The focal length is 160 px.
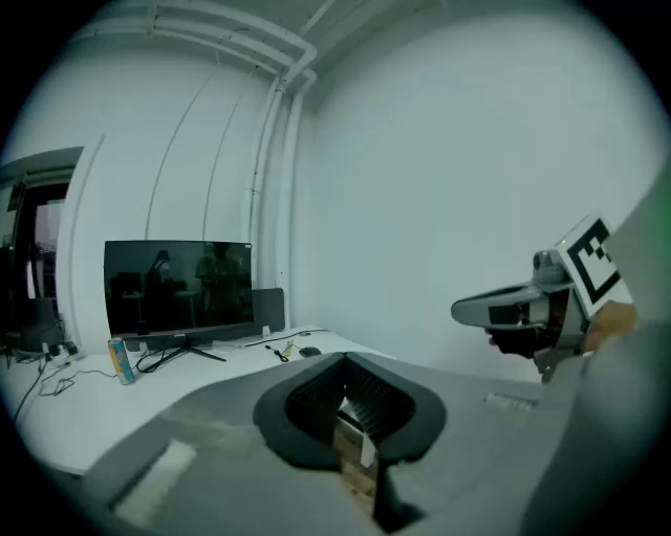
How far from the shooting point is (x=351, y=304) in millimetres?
861

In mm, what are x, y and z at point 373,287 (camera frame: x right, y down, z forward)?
(169, 78, 761)

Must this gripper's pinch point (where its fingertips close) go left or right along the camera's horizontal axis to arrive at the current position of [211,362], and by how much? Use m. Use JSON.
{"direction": "left", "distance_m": 0.486}

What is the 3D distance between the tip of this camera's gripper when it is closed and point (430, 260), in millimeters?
590

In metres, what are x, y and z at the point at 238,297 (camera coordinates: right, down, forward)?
(-0.408, 0.107, 0.576)

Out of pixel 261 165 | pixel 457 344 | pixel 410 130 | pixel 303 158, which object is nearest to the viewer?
pixel 457 344

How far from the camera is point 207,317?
0.490 meters

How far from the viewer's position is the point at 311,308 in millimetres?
1096

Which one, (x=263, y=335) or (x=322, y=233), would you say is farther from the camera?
(x=322, y=233)

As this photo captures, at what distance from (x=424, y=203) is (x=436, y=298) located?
390 mm

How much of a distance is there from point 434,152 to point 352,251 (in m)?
0.617

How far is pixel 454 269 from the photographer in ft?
1.678

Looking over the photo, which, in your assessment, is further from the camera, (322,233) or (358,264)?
(322,233)

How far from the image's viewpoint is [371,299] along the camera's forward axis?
0.770 meters

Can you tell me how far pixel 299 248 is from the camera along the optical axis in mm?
1032

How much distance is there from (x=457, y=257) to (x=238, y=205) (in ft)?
3.530

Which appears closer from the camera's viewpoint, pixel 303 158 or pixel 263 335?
pixel 263 335

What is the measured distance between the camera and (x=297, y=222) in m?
1.019

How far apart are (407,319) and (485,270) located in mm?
367

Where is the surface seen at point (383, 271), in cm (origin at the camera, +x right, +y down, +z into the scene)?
(20.6, 0.1, 72.5)

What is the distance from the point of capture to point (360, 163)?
79.1 centimetres

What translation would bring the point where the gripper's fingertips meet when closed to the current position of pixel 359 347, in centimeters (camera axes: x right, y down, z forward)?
(8.1, 28.7, 55.9)

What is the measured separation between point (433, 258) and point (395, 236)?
0.192m

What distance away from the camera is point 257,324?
0.720 meters

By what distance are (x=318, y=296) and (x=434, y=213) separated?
0.834 meters

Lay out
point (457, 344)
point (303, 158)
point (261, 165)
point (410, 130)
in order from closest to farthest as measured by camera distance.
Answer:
point (457, 344), point (410, 130), point (261, 165), point (303, 158)

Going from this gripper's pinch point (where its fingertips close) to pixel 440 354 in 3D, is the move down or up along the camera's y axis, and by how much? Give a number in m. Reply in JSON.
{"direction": "down", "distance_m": 0.284}
